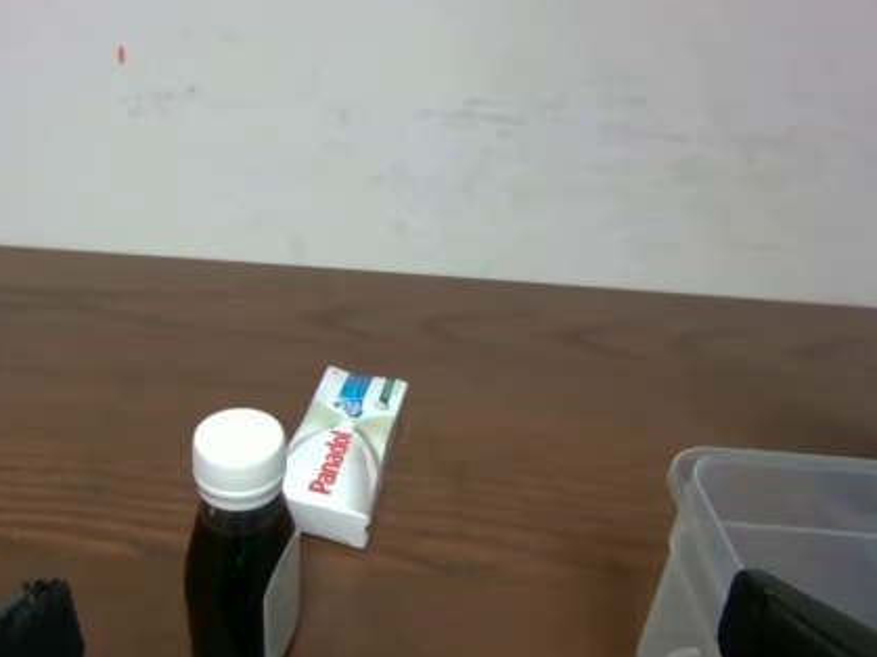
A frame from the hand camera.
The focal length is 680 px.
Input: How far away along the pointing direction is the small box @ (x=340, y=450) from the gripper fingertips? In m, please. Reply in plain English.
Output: The remaining forward travel before the fingers are even with the small box @ (x=340, y=450) is 0.224 m.
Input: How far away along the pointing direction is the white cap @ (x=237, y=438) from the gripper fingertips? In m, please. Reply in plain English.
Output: The remaining forward travel before the fingers are even with the white cap @ (x=237, y=438) is 0.116 m.
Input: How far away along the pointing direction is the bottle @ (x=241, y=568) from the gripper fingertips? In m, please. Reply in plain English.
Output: The remaining forward travel before the fingers are even with the bottle @ (x=241, y=568) is 0.102 m.
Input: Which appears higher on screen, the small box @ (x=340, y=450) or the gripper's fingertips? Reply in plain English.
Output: In the camera image, the small box @ (x=340, y=450) appears higher than the gripper's fingertips.
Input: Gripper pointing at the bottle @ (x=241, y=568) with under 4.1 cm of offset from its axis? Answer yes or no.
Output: no
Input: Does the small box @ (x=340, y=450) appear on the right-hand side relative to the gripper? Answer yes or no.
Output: no
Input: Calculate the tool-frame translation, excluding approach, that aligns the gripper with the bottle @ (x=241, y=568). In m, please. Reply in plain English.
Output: The alignment correction needed for the bottle @ (x=241, y=568) in the gripper's own frame is 0.046 m to the left and 0.085 m down.
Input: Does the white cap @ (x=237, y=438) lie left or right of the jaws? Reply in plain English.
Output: For alignment with the white cap @ (x=237, y=438), the direction of travel is left.
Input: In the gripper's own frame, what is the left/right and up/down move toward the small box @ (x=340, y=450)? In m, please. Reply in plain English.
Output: In gripper coordinates, pointing the fingers straight at the small box @ (x=340, y=450) calls for a shift of 0.022 m to the left and 0.118 m down.
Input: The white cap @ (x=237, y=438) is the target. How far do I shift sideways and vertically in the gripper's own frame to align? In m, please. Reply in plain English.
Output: Aligning the claw with the white cap @ (x=237, y=438) in the gripper frame takes 0.047 m to the left and 0.044 m down.
